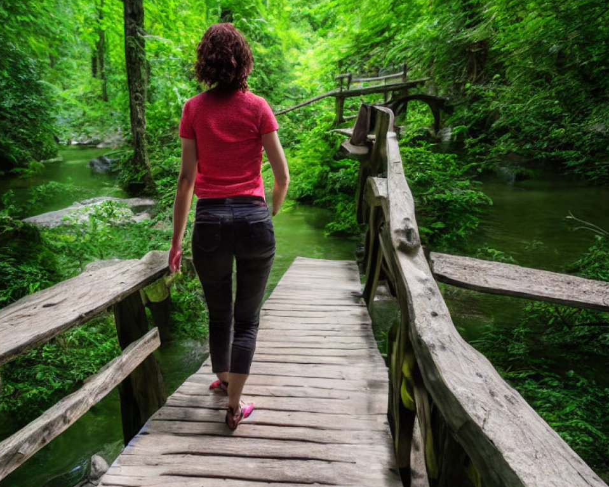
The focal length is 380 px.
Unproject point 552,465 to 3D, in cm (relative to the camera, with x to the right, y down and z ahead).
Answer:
(58, 52, 89)

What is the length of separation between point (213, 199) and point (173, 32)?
996 centimetres

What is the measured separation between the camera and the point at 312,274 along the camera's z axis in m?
5.91

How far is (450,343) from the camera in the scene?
1464 millimetres

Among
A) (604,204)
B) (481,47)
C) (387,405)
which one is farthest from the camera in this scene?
(481,47)

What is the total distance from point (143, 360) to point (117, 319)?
0.33m

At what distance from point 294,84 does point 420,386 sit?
16028 mm

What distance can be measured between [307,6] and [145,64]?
15577mm

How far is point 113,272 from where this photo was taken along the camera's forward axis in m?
2.43

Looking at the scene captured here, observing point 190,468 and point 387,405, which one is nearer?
point 190,468

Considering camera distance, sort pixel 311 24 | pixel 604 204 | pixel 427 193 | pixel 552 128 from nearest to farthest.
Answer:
1. pixel 552 128
2. pixel 427 193
3. pixel 604 204
4. pixel 311 24

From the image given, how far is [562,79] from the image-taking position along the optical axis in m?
4.56

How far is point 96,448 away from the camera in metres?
3.68

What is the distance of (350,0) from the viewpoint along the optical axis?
1152 centimetres

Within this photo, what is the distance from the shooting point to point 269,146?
206cm

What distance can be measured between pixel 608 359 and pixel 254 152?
4400 millimetres

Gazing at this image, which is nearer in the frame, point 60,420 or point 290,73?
point 60,420

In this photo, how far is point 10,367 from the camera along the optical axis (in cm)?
385

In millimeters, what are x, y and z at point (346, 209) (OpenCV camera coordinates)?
(1164, -954, 10474)

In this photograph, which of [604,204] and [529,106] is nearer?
[529,106]

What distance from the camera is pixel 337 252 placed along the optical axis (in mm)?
9396

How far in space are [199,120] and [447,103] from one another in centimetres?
1066

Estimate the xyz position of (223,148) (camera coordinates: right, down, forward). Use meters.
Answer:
(-0.43, -0.50, 1.99)
